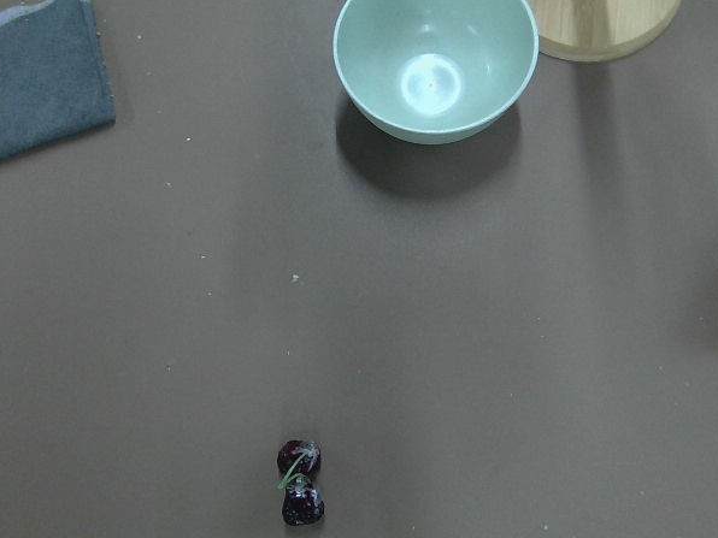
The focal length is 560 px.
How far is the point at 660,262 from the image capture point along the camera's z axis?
37.6 cm

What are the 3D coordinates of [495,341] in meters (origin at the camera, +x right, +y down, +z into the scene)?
(0.092, 0.049, 0.374)

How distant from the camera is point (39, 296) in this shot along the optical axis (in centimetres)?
40.8

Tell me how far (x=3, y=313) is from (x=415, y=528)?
1.071 feet

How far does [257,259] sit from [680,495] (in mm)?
316

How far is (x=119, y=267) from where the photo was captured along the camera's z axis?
0.41 metres

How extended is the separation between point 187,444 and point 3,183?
0.25 m

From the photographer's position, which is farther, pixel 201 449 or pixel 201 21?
pixel 201 21

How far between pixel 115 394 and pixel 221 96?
23.2 centimetres

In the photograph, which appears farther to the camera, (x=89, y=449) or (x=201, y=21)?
(x=201, y=21)

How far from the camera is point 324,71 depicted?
0.43 m

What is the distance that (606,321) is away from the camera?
14.58 inches

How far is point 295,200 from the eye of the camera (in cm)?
40.8

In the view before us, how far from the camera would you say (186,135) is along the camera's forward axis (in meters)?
0.43

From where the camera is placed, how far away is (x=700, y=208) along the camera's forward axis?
0.38 metres

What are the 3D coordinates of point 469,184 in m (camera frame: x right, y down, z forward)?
(0.079, -0.061, 0.400)

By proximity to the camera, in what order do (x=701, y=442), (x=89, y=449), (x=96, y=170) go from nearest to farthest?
1. (x=701, y=442)
2. (x=89, y=449)
3. (x=96, y=170)

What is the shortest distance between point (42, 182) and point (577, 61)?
1.361 ft

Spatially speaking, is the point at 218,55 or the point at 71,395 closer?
the point at 71,395

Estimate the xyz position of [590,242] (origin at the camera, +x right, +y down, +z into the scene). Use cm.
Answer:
(16.0, -1.8, 38.3)

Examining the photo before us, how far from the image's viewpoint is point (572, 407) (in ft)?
1.18

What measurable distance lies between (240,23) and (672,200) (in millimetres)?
352

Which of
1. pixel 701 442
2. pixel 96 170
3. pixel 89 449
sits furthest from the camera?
pixel 96 170
